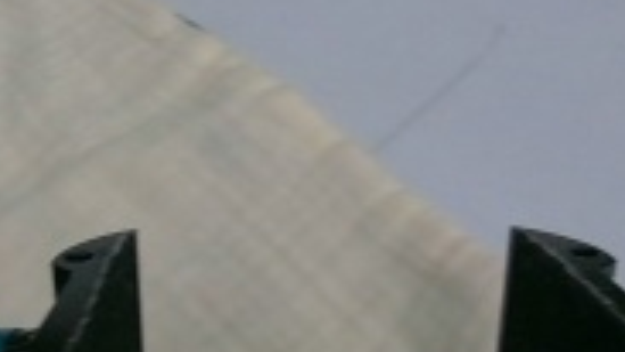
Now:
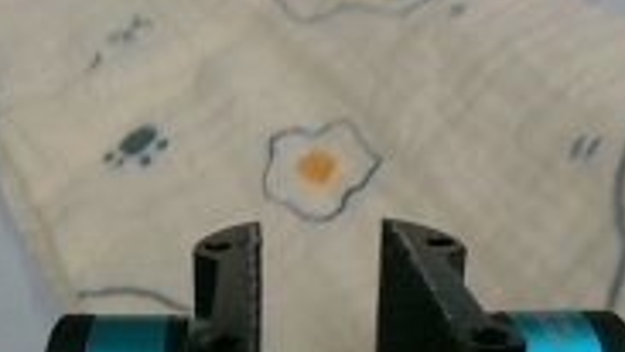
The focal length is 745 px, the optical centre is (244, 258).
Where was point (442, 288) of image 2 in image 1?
on the gripper
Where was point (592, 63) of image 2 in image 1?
out of view
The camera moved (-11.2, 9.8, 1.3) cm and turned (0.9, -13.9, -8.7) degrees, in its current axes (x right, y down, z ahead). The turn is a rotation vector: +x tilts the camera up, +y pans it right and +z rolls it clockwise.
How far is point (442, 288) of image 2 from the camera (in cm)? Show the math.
Match in image 1: it moves with the camera, so can't triangulate
Depth by eye ≈ 8.2 cm
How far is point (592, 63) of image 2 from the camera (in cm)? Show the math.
Match in image 1: out of view, so can't triangulate
Depth by eye ≈ 17.3 cm
